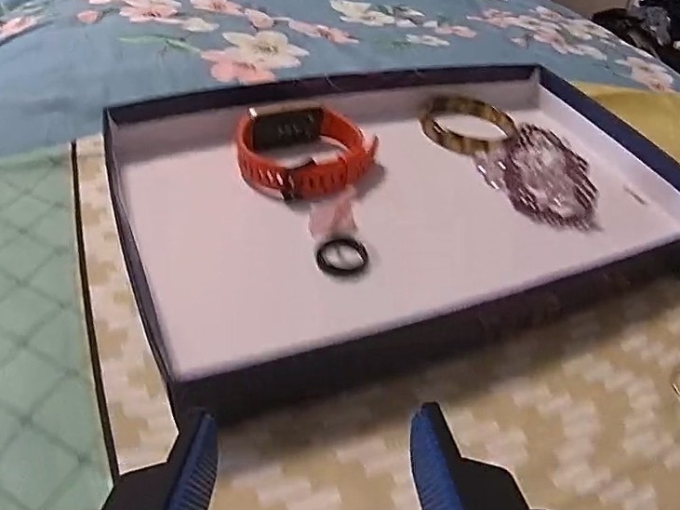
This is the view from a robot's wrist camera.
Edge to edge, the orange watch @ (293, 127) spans 7.0 cm.
